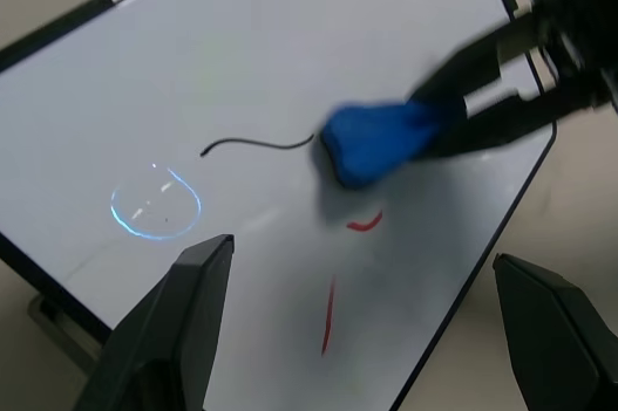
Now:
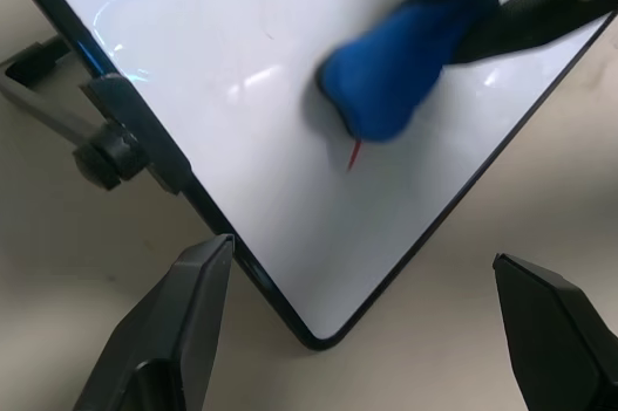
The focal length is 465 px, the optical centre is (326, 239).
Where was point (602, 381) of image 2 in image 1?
on the gripper
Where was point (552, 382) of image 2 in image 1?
on the gripper
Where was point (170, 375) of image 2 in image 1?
on the gripper
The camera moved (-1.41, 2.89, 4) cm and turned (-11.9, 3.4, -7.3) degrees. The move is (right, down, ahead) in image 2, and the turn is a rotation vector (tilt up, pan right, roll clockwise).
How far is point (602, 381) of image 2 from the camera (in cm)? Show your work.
Same point in image 1: it moves with the camera, so can't triangulate
Depth by eye ≈ 7.7 cm
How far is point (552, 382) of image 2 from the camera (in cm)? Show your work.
Same point in image 1: it moves with the camera, so can't triangulate
Depth by eye ≈ 9.2 cm
